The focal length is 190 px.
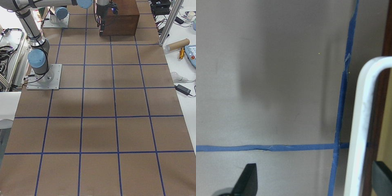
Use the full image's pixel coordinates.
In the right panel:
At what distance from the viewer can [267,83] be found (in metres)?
0.268

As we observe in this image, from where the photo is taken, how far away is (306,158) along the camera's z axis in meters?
0.306

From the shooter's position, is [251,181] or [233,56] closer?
[251,181]

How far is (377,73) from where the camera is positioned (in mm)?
129

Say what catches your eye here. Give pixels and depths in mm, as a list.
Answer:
- white handle [363, 122]: 137 mm

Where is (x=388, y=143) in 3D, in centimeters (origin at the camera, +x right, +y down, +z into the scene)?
(8.2, 3.9, 16.1)

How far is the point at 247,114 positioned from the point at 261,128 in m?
0.029

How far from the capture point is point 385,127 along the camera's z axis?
169mm

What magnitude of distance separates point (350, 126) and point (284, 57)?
15.3 centimetres

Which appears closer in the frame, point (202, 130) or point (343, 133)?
point (202, 130)

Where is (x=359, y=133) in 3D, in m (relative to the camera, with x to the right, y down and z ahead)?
(0.049, 0.026, 0.140)

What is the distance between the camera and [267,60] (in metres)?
0.261

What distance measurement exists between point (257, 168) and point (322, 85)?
16.3cm

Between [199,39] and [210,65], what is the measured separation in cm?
3.4

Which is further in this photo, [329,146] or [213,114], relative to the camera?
[329,146]

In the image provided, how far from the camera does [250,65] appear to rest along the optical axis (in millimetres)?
259

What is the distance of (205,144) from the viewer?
27.2 cm

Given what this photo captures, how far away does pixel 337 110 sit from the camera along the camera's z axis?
296 mm
